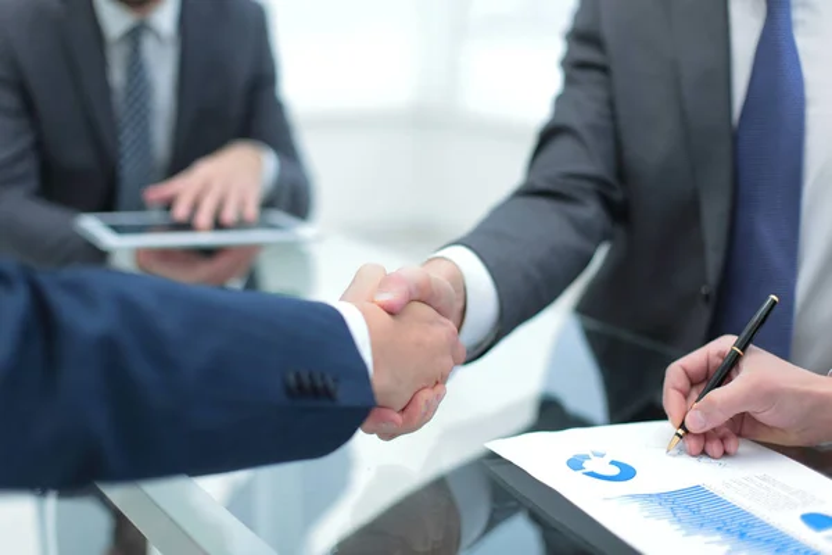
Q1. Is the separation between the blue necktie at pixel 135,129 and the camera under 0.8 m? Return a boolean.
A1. False

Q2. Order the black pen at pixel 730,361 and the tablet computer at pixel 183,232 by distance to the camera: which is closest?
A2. It looks like the black pen is nearer.

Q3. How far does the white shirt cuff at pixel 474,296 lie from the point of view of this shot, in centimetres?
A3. It's 106.5 cm away.

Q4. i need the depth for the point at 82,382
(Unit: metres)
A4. Depth: 0.748 m.

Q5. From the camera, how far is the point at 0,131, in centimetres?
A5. Close to 157.2 cm.

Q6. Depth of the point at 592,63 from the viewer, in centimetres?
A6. Its depth is about 119.9 cm.

